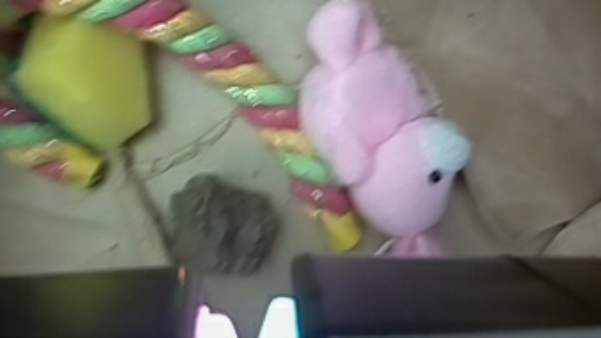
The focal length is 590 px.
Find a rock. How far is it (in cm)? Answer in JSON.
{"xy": [227, 227], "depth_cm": 20.9}
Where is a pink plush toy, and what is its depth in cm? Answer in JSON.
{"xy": [396, 156], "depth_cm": 18.0}
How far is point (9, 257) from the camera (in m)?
0.22
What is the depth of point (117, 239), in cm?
21.4
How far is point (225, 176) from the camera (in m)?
0.22
